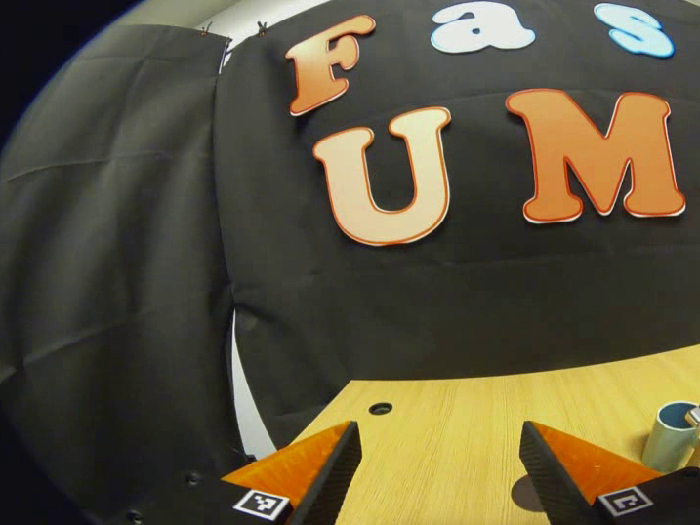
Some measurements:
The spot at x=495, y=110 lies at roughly 540 millimeters from the camera.
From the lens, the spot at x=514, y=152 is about 537 millimeters away.
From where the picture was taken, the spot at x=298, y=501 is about 72 millimeters away.
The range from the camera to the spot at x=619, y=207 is 445 millimeters.
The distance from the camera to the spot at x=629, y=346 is 459 millimeters.
